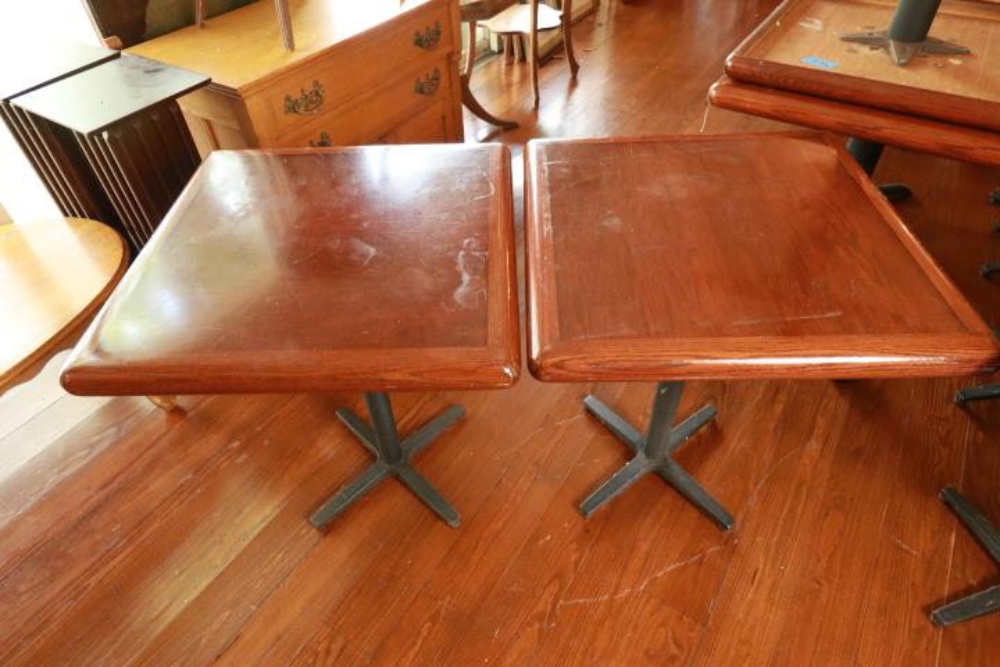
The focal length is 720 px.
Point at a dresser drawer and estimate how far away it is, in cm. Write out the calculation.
Location: (377, 110)
Opposite edges: (270, 145), (456, 75)
Span in pixels = √((456 − 270)² + (145 − 75)²) = 199 px
Real span ≈ 65.0 cm
Depth = focal length × real span / span in pixels = 720 × 65.0 / 199 = 235.2 cm
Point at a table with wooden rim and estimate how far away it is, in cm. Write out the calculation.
Location: (325, 291)
Opposite edges: (84, 336), (513, 266)
Span in pixels = √((513 − 84)² + (336 − 266)²) = 435 px
Real span ≈ 71.2 cm
Depth = focal length × real span / span in pixels = 720 × 71.2 / 435 = 117.8 cm
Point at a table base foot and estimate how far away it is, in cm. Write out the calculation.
Location: (656, 453)
Opposite edges: (588, 396), (734, 521)
Span in pixels = √((734 − 588)² + (521 − 396)²) = 192 px
Real span ≈ 48.9 cm
Depth = focal length × real span / span in pixels = 720 × 48.9 / 192 = 183.4 cm
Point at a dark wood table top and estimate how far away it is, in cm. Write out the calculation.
Location: (729, 267)
Opposite edges: (529, 234), (988, 330)
Span in pixels = √((988 − 529)² + (330 − 234)²) = 469 px
Real span ≈ 75.6 cm
Depth = focal length × real span / span in pixels = 720 × 75.6 / 469 = 116.1 cm
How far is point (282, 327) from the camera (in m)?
1.092
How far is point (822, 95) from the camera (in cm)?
154.9
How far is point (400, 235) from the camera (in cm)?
125.2
